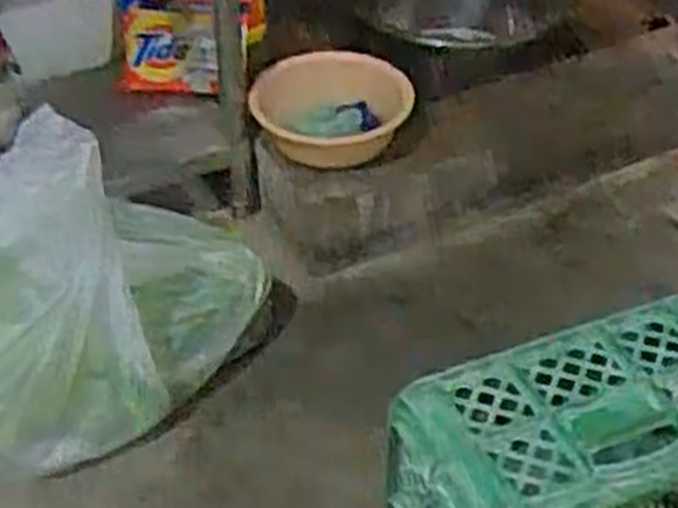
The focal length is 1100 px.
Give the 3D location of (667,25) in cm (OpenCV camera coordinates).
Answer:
(71.6, -49.8, 237.6)

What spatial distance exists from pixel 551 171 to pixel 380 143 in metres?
0.369

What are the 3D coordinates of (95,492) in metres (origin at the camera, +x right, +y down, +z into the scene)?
(-0.370, 0.361, 1.668)

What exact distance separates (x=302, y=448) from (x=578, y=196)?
733 mm

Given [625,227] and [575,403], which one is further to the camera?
[625,227]

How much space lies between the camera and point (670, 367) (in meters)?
0.978

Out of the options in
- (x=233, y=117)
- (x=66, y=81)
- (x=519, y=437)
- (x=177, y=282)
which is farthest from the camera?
(x=66, y=81)

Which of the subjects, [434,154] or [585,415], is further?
[434,154]

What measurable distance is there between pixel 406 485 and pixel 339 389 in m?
0.806

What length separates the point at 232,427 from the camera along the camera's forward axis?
1768 millimetres

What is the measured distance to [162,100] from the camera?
210.0cm

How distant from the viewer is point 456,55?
88.47 inches

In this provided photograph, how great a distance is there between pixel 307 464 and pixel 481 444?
84.3cm

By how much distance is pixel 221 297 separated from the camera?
5.693ft

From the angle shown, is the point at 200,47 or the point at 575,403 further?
the point at 200,47

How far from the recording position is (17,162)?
147.4cm

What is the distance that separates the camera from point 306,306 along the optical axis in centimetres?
208.8

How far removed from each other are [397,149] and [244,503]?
0.716 m

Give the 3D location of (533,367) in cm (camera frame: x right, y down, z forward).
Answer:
(17.3, 10.1, 97.2)

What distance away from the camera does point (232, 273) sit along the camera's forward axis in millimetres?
1753

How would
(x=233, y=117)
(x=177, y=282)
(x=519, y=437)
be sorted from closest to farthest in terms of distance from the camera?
(x=519, y=437) → (x=177, y=282) → (x=233, y=117)

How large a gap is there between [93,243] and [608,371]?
76.6cm

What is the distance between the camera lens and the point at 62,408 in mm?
1614
